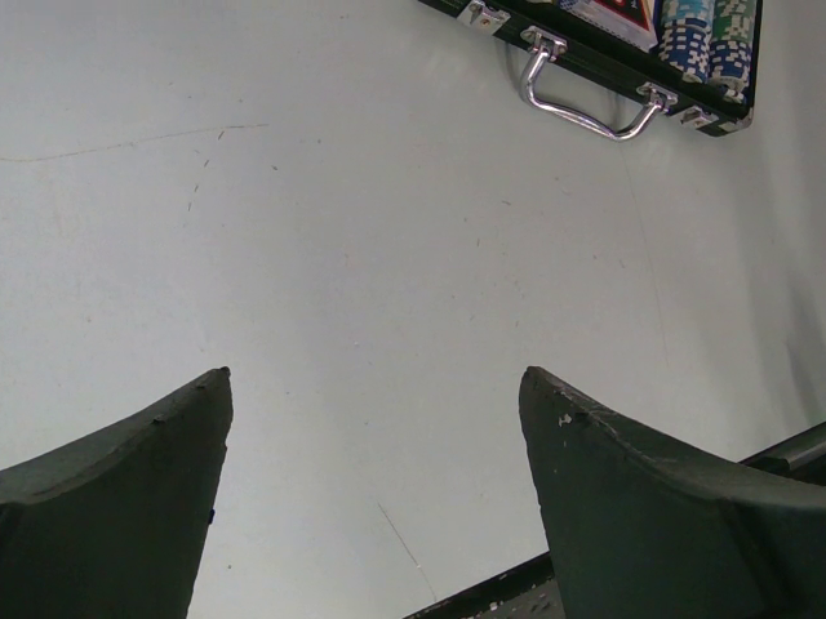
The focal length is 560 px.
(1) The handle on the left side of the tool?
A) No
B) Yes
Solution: A)
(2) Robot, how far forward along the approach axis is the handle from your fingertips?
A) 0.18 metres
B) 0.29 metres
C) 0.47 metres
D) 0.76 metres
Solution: B)
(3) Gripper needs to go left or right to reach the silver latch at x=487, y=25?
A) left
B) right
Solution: B)
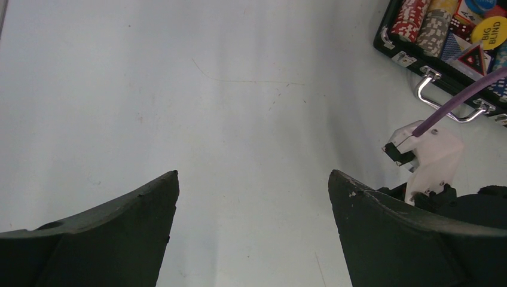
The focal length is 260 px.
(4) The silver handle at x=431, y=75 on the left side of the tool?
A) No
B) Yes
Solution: A)
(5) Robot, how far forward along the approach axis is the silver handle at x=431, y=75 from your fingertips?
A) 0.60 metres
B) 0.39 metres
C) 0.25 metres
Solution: C)
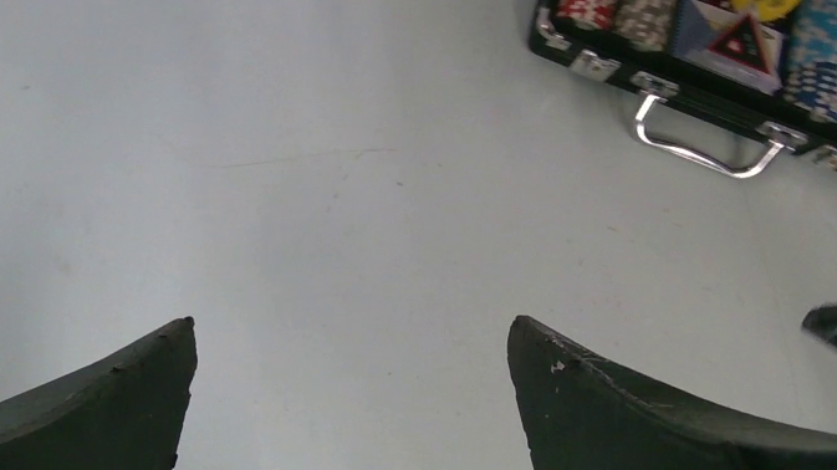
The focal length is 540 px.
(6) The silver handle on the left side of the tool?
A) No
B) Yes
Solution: A)
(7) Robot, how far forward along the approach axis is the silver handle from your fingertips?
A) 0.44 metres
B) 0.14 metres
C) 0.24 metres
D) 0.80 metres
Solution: C)
